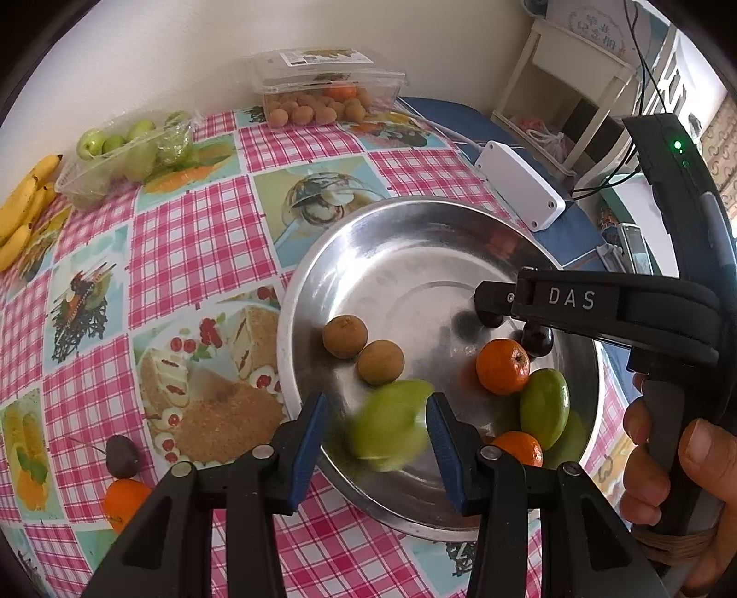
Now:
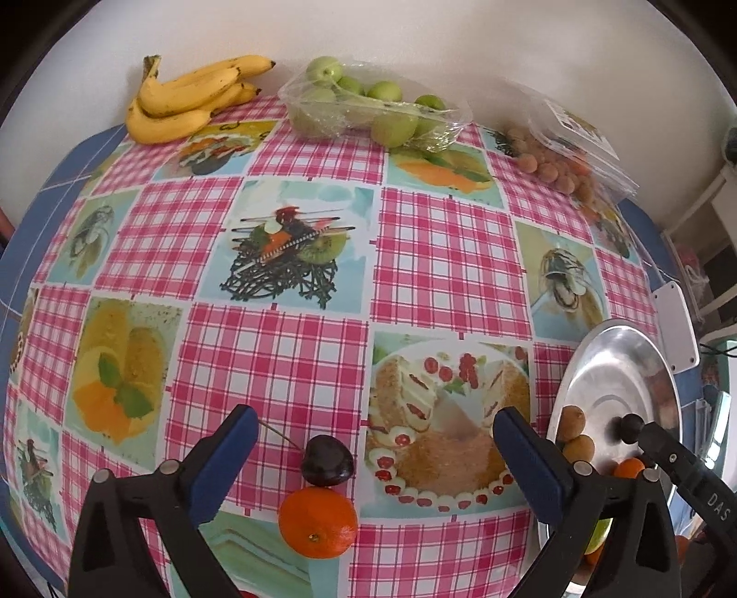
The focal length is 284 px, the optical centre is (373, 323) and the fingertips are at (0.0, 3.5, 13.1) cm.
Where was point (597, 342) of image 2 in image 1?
[360, 237]
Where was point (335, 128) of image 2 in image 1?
[95, 191]
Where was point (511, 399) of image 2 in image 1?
[264, 341]
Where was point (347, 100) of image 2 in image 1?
[95, 163]
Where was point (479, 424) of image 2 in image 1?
[235, 379]
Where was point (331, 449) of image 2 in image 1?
[116, 444]
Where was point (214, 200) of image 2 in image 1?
[39, 296]
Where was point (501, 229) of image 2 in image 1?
[237, 191]
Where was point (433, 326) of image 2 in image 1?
[173, 310]
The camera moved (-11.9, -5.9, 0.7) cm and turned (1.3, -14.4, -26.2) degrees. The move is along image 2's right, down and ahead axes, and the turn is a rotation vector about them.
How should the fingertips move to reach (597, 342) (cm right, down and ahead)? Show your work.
Same point in image 1: (360, 237)
Lens distortion: too large to triangulate
Depth ≈ 17.1 cm
Right of the camera ≈ 17.5 cm
Down from the camera ≈ 1.5 cm
From the fingertips = (right, down, depth) - fingertips = (17.5, 1.5, 17.1) - (0.0, 3.5, 13.1) = (17.5, -2.0, 4.0) cm
Between the fingers? no
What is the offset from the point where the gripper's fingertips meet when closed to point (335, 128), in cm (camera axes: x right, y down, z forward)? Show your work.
Same point in image 1: (95, 191)
Lens distortion: too large to triangulate
Depth ≈ 22.2 cm
Right of the camera ≈ -3.7 cm
Down from the camera ≈ -18.7 cm
From the fingertips = (right, down, depth) - fingertips = (-3.7, -18.7, 22.2) - (0.0, 3.5, 13.1) = (-3.7, -22.2, 9.1) cm
Between the fingers? no
